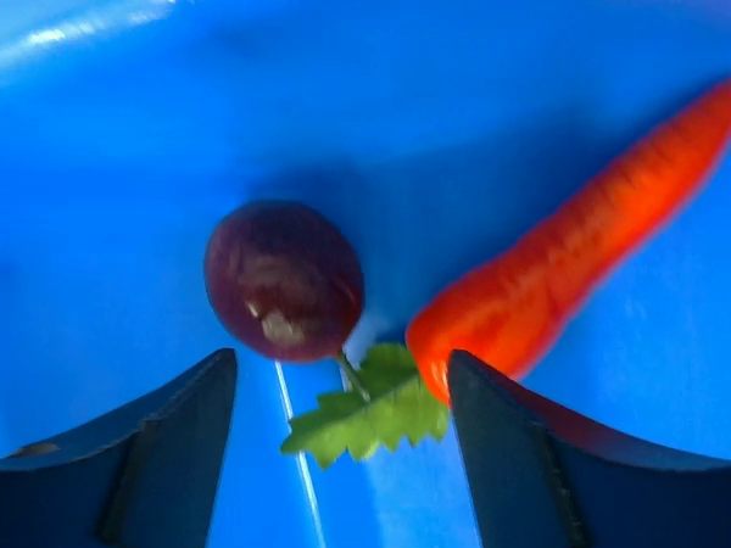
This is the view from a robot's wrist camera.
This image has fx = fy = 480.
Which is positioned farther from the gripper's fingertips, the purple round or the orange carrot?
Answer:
orange carrot
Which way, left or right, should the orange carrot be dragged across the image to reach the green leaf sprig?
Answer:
left
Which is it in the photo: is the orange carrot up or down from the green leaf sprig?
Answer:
up
